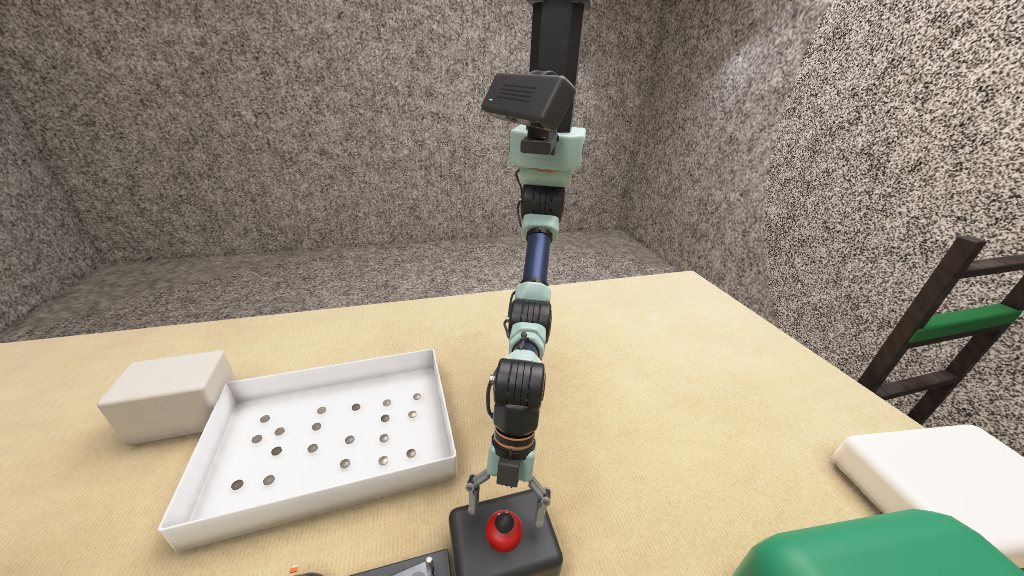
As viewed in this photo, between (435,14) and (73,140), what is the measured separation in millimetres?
2633

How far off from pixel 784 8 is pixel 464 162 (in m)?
2.369

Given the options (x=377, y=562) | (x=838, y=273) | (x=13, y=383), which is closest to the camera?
(x=377, y=562)

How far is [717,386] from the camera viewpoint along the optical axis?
3.343ft

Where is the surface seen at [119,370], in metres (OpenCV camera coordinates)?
(-1.035, 0.218, 0.977)

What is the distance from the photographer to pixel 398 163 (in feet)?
10.338

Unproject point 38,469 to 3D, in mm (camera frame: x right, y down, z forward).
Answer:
(-942, 361, 737)

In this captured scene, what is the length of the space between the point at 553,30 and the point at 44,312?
3.511m

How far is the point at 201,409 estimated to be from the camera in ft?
2.600

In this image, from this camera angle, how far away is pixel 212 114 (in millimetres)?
2656

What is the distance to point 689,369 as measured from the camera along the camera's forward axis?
1074 millimetres

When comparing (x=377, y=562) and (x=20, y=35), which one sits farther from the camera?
(x=20, y=35)

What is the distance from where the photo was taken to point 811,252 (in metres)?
2.163

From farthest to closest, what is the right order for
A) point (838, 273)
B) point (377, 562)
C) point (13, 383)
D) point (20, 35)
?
point (20, 35)
point (838, 273)
point (13, 383)
point (377, 562)

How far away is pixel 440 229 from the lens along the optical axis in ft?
11.617

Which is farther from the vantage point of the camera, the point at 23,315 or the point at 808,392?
the point at 23,315

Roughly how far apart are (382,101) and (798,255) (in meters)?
3.091

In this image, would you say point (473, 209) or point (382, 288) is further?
point (473, 209)

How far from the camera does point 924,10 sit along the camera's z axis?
1.608 m

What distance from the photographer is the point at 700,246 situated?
9.793ft

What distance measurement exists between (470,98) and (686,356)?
276.0cm

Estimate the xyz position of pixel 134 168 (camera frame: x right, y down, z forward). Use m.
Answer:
(-2.739, -0.867, 2.688)

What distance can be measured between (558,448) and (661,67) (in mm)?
3498
